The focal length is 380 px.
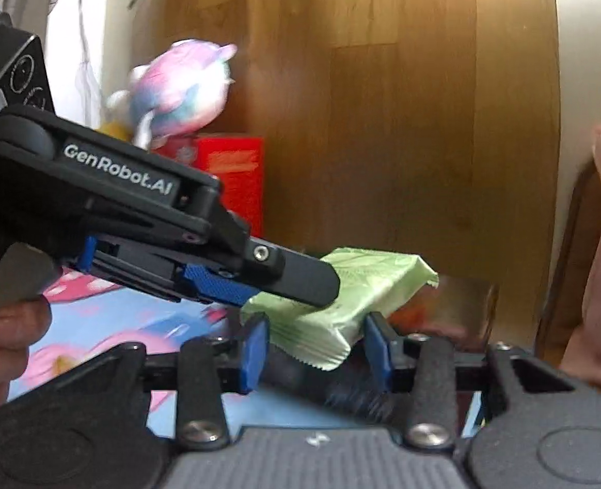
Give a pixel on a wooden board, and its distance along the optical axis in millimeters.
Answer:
[377,78], 395 millimeters

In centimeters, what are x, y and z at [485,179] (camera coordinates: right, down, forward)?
(18.6, -6.4, 35.4)

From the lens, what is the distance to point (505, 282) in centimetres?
37.6

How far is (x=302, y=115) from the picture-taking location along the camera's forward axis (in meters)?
0.47

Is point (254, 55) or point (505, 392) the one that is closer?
point (505, 392)

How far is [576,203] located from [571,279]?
78 millimetres

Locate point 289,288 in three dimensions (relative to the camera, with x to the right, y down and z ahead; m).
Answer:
(-0.004, 0.015, 0.127)

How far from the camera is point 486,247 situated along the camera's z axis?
0.38 meters

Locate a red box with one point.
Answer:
[231,176]

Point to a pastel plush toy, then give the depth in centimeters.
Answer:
(180,88), 44.4 centimeters

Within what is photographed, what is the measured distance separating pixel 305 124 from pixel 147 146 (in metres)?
0.21

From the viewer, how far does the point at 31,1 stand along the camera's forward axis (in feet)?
2.18

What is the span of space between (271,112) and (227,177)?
0.390 feet

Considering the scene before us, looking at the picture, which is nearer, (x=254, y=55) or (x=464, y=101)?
(x=464, y=101)

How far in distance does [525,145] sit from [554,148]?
0.03 m

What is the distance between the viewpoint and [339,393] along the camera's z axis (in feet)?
0.85

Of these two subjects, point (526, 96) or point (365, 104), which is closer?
point (526, 96)

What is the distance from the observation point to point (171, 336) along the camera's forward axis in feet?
1.20

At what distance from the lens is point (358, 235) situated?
465 mm

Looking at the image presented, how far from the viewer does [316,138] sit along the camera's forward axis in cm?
46.3

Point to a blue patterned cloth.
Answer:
(118, 317)
